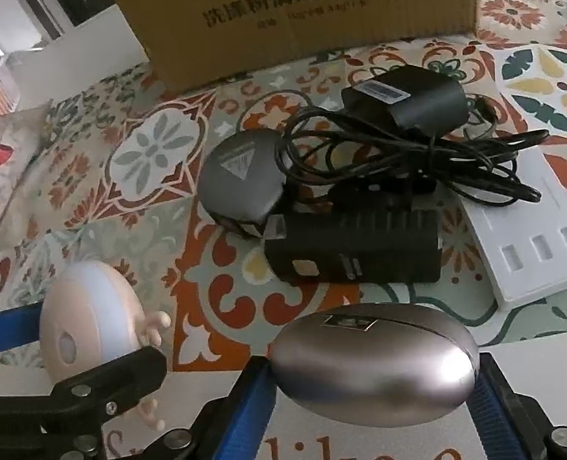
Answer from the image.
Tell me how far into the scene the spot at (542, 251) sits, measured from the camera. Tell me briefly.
The distance from the camera to the spot at (542, 251) is 12.6 centimetres.

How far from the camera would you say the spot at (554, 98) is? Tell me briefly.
The distance between the lens and the spot at (554, 98) is 17.9 centimetres.

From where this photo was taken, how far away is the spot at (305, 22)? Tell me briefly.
The range from the camera to the spot at (305, 22) is 22.6 centimetres.

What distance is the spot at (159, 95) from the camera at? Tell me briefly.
The spot at (159, 95) sits 30.0 centimetres from the camera.

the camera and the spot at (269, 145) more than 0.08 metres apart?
Yes.

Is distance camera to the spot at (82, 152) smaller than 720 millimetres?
Yes.

